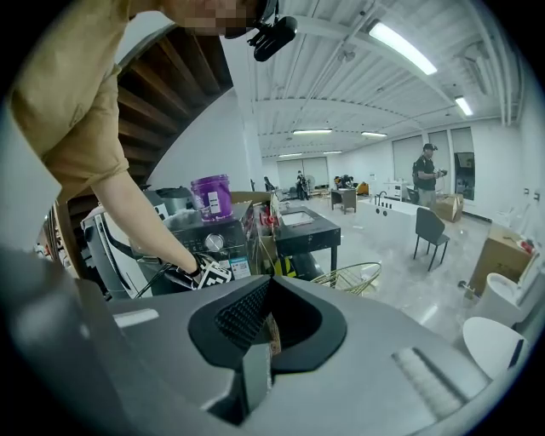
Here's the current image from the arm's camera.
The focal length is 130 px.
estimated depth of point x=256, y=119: 2.78 meters.
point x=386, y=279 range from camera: 1.13 meters.
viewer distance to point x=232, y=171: 1.73 meters.
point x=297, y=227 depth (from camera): 1.06 meters.
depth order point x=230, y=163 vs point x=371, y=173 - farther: Point x=371, y=173.
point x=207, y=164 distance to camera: 1.63 meters.
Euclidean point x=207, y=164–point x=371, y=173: 5.70 meters.
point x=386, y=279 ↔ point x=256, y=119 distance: 3.93 meters.
